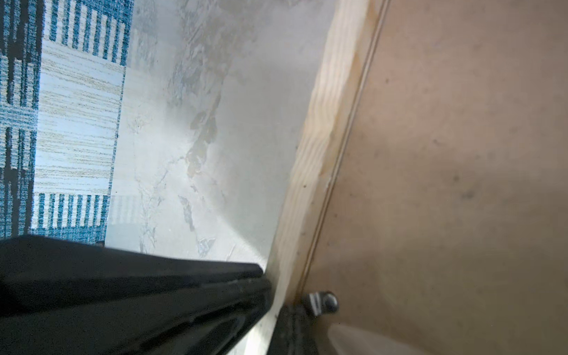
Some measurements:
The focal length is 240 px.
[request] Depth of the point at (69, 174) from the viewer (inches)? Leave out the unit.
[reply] 18.8
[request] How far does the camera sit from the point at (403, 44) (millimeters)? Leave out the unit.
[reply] 81
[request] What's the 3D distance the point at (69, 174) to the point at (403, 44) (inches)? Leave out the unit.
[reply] 24.0
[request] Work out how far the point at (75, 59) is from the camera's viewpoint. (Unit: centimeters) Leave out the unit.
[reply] 43.5
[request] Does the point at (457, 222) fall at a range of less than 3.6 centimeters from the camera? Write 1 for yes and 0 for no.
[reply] 0
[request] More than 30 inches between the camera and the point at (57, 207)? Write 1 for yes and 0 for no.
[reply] 0
